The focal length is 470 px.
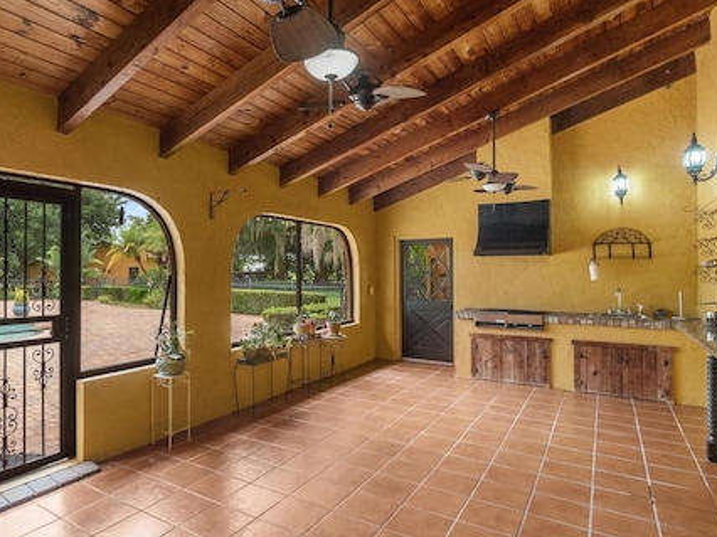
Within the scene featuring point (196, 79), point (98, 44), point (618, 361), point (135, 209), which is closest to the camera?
point (98, 44)

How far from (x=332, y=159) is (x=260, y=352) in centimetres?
233

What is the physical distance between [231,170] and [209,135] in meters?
0.50

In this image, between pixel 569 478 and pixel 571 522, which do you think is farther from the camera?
pixel 569 478

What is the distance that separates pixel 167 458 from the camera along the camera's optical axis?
3.59 metres

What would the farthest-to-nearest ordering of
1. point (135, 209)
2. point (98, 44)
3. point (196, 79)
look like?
point (135, 209) → point (196, 79) → point (98, 44)

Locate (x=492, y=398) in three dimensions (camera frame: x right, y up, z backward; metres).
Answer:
(1.51, -1.52, -5.76)

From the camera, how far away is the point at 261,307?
25.8 ft

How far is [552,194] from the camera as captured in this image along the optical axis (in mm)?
6505

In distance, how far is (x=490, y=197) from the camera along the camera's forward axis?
6.79m

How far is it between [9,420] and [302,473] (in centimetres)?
219

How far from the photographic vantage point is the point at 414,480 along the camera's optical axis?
3.45m

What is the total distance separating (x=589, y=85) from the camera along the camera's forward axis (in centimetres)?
563

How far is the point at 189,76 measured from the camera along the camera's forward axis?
11.2ft

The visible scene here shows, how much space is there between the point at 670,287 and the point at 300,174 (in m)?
4.64

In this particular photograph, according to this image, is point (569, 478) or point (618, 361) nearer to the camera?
point (569, 478)

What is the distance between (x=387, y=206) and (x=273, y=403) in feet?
12.8

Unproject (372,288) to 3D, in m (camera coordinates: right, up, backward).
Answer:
(0.17, -0.34, -7.91)

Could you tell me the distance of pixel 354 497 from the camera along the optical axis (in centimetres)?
314

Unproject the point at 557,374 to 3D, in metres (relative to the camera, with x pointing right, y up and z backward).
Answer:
(2.44, -1.33, -6.30)

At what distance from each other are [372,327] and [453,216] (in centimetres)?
222

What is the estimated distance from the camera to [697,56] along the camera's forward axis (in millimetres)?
5604
